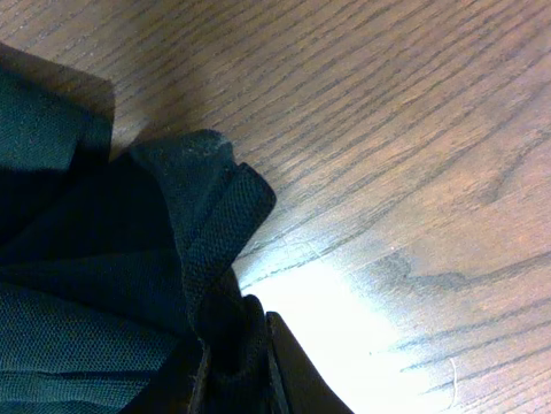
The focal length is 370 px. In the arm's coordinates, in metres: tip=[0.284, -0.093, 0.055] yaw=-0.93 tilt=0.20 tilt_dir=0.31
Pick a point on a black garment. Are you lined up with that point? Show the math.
Black garment: pixel (13, 231)
Going straight down, the gripper lands at: (236, 342)
Offset right in the picture ≈ -0.091 m
Offset up in the picture ≈ 0.009 m
Picture right, in the arm's axes = (cos(yaw), sin(yaw)) = (cos(-0.93), sin(-0.93)) = (0.598, -0.802)
Picture up, in the arm's axes = (-sin(yaw), cos(yaw)) = (0.802, 0.598)
Move = offset right × picture right + offset up × picture up = -0.091 × (0.598, -0.802) + 0.009 × (0.802, 0.598) = (-0.047, 0.078) m
Target = tip + move = (0.284, -0.093) + (-0.047, 0.078) = (0.237, -0.015) m
Distance to move = √((-0.047)² + 0.078²) = 0.091 m
Lined up (within 0.02 m)? 0.091 ≥ 0.02, so no
